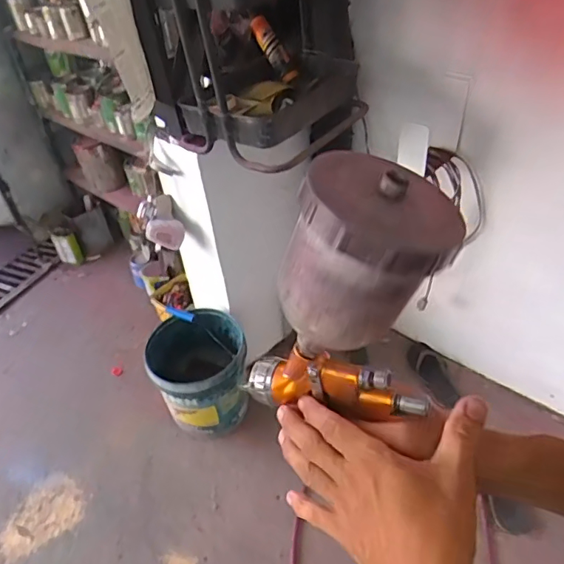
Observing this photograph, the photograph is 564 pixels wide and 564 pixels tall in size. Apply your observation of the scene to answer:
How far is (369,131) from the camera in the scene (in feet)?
5.046

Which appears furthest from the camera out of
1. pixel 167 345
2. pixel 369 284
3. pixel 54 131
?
pixel 54 131

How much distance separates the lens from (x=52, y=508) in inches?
60.28

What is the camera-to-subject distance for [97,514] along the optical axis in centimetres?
151.9

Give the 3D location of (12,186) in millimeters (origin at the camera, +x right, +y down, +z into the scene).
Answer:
(-1255, -444, 2287)

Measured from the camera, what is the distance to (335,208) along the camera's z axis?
289 mm

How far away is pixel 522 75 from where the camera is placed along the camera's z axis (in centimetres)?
113.7

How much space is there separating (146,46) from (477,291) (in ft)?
3.756

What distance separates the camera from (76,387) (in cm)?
187.4

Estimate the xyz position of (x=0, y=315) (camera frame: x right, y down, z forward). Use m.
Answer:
(-1.303, 0.153, 2.287)

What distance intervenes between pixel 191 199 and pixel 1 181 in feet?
4.363

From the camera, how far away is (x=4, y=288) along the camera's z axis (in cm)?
240.5

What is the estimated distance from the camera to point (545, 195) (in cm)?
125.4

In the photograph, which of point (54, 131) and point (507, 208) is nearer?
point (507, 208)

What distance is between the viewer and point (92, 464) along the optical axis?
161.8 centimetres

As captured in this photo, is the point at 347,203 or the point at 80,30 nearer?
the point at 347,203

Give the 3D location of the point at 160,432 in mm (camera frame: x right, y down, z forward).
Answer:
(-402, 496, 1662)

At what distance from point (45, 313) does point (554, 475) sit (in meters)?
2.251

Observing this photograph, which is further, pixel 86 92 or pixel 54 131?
pixel 54 131

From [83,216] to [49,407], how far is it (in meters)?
1.034

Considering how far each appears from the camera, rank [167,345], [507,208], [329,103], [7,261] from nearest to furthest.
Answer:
[329,103] → [507,208] → [167,345] → [7,261]

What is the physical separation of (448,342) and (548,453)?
1.373m

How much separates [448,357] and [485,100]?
37.38 inches
